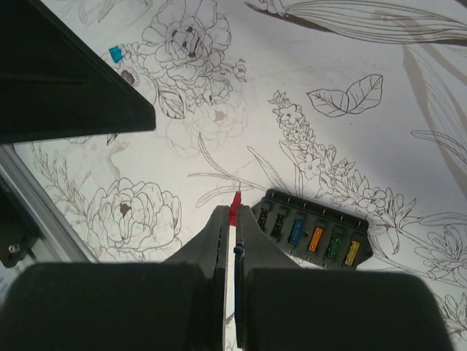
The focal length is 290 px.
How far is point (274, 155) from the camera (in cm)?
28.1
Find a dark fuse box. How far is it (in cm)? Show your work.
Location: (326, 237)
Endpoints: (303, 258), (321, 204)
Size in pixels = √((321 − 303)² + (258 − 204)²) = 57 px
Physical size ≈ 5.1 cm
Depth = focal length × physical size / size in pixels = 290 × 5.1 / 57 = 25.9 cm
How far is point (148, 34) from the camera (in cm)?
33.2
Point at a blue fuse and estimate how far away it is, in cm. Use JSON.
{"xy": [115, 51], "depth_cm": 34.4}
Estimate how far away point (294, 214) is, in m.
0.246
